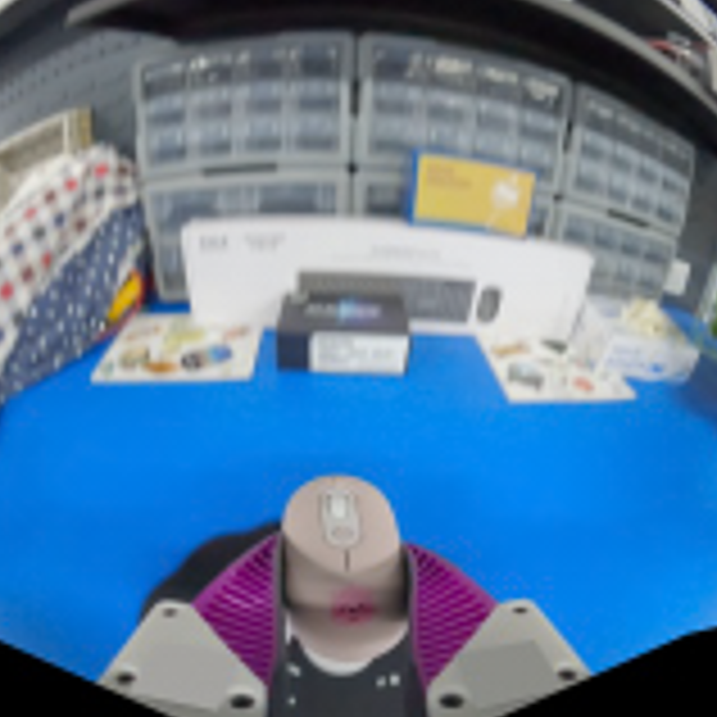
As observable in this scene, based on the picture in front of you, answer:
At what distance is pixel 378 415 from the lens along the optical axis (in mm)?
392

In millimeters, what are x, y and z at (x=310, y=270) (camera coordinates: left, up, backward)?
(57, 108, -472)

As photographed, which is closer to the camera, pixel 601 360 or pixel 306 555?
pixel 306 555

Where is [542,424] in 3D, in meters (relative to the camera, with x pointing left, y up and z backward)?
(-0.199, -0.067, -0.392)

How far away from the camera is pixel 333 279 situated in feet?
1.57

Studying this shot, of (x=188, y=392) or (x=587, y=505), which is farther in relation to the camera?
(x=188, y=392)

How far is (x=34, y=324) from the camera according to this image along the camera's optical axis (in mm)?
374

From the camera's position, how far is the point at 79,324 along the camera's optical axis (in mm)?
418

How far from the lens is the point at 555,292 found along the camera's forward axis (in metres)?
0.49

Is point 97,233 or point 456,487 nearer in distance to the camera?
point 456,487

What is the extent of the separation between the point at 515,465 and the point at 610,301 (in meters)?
0.35

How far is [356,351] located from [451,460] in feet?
0.51

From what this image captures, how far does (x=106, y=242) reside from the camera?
0.44 metres

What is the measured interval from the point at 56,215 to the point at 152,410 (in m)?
0.31

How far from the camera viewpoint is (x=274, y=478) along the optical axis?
1.046 ft

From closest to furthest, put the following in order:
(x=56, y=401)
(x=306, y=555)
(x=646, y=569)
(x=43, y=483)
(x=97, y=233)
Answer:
(x=306, y=555) → (x=646, y=569) → (x=43, y=483) → (x=56, y=401) → (x=97, y=233)

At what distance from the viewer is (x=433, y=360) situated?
0.48 meters

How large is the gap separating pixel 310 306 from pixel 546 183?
368 mm

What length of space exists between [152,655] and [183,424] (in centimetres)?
32.4

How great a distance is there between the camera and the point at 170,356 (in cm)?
45.3

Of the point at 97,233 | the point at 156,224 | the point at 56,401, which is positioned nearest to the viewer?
the point at 56,401

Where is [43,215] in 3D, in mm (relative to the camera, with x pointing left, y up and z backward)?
(406, 200, -367)

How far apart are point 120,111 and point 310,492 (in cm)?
72.9
